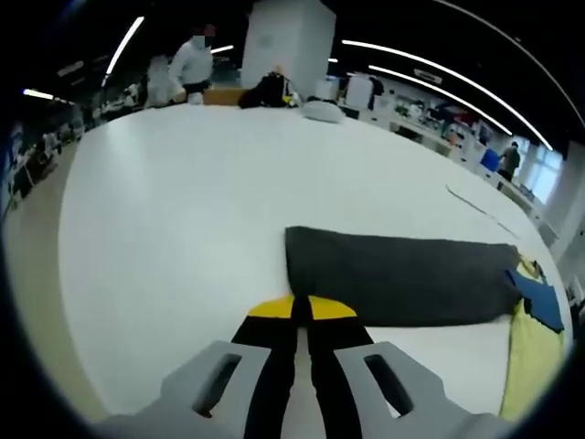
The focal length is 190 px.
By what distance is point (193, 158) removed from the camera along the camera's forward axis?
0.298 meters

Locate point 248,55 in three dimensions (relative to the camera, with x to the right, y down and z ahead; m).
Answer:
(-0.907, -2.780, 2.412)

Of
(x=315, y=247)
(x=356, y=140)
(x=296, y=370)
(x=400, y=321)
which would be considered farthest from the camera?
(x=356, y=140)

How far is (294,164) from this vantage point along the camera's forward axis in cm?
32.3

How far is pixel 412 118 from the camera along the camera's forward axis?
4044mm

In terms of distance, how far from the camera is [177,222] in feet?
0.561

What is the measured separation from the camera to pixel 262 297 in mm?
128

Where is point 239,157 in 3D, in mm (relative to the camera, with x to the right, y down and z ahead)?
(-106, -102, 318)

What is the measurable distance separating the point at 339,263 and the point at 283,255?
4.8 centimetres

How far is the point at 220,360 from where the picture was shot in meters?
0.049

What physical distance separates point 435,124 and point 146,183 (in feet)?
18.559

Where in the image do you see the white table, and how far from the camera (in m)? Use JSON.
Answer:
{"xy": [175, 229], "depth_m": 0.164}

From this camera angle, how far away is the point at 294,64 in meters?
2.163

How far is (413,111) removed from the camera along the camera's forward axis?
13.639 ft

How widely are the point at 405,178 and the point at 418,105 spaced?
18.582ft

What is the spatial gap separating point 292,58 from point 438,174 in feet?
9.191

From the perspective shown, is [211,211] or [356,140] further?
[356,140]

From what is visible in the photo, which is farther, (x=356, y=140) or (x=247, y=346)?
(x=356, y=140)
